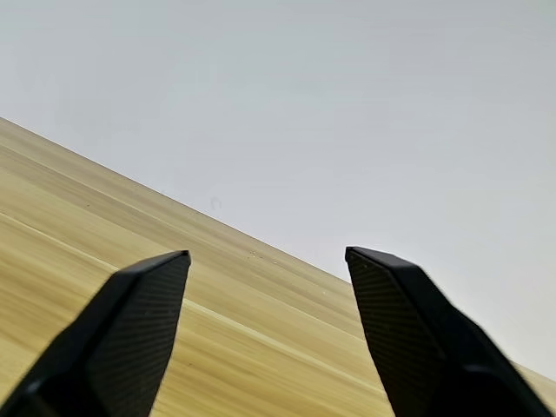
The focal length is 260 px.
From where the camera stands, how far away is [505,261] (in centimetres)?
49.2

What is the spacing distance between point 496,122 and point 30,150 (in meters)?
0.80

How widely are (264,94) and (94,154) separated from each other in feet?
1.15

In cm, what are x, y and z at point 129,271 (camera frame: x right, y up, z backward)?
(-4.0, -1.3, -7.1)

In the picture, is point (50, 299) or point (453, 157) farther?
point (453, 157)

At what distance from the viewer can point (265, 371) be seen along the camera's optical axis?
0.24m

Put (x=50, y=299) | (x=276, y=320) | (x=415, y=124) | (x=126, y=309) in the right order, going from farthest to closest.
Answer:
1. (x=415, y=124)
2. (x=276, y=320)
3. (x=50, y=299)
4. (x=126, y=309)

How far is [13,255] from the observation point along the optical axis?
0.762ft

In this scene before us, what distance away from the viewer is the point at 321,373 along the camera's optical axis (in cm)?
27.4

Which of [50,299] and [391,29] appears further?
[391,29]

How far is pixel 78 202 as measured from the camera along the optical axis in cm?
37.2

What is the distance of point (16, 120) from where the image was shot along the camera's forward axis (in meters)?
0.51

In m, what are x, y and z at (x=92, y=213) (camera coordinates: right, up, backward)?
(-0.253, 0.013, -0.361)

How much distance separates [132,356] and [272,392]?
200mm

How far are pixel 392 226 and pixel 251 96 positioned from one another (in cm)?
34.8

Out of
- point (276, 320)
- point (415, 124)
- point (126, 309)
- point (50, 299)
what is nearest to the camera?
point (126, 309)

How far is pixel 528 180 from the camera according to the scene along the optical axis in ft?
1.49

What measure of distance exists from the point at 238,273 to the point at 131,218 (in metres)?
0.18

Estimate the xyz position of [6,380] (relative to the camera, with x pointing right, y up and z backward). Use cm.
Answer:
(-15.8, -9.2, -14.8)

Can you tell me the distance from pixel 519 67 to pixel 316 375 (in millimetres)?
554

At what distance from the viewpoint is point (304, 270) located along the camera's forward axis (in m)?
0.53

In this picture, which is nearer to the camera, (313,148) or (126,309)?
(126,309)

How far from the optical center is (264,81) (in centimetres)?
45.3
